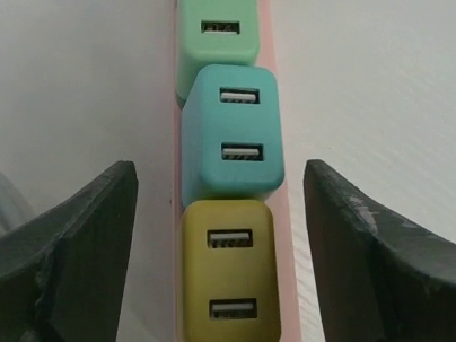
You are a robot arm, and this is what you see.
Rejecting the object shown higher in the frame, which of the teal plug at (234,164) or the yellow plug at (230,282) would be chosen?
the yellow plug
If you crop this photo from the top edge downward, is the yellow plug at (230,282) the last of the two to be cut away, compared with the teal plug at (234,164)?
yes
